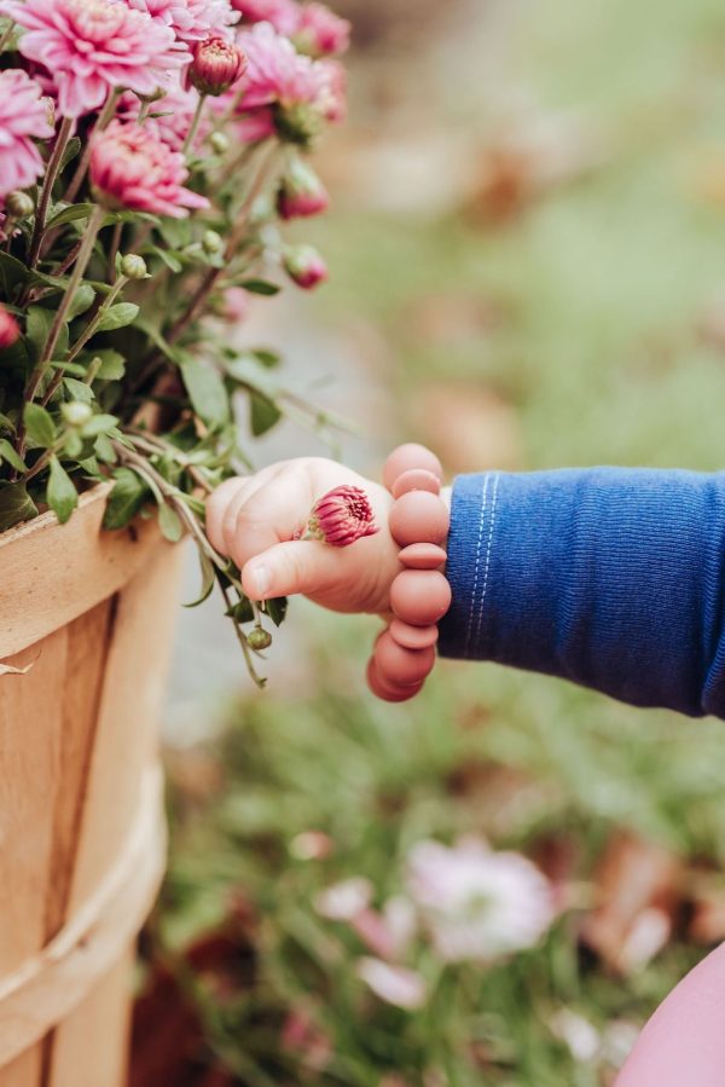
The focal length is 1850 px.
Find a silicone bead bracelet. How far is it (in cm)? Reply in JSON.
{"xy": [416, 574], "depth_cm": 47.8}
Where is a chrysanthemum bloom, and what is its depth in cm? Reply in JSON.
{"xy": [479, 898], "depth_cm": 68.4}
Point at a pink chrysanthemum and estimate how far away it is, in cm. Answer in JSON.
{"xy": [288, 85], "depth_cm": 46.3}
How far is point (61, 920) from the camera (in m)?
0.50
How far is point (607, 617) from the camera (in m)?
0.49
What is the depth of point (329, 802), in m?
0.77
